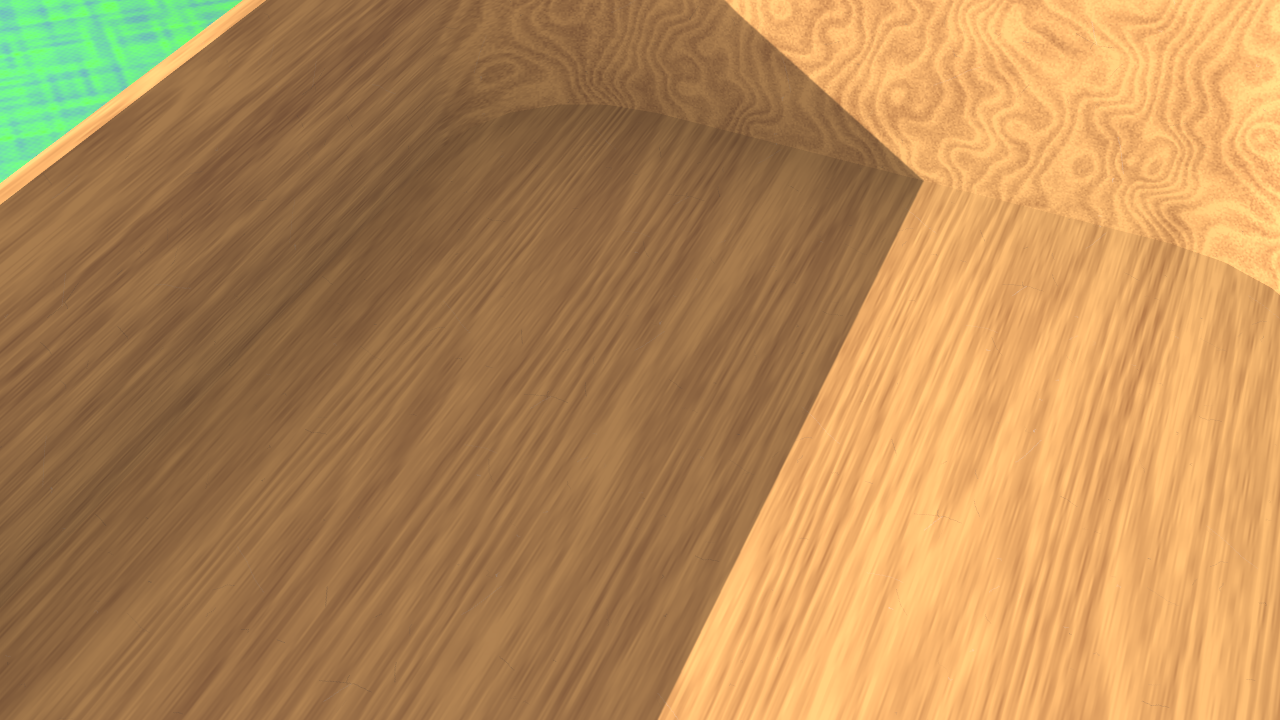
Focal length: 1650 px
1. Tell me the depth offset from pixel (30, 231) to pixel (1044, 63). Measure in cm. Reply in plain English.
Behind pixel (30, 231), at a greater camera distance, sits pixel (1044, 63), by 9.6 cm.
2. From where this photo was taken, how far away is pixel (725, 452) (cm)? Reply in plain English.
Seen from the camera, pixel (725, 452) lies at a depth of 27.3 cm.
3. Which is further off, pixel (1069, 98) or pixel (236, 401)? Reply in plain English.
In terms of distance to the camera, between pixel (1069, 98) and pixel (236, 401) the larger belongs to pixel (1069, 98).
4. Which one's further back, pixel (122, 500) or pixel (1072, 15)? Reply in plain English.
Of pixel (122, 500) and pixel (1072, 15), the more distant from the viewpoint is pixel (1072, 15).
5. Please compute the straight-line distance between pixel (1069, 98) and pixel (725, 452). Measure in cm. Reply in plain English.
Taking depth into account, pixel (1069, 98) and pixel (725, 452) are 10.5 cm apart.
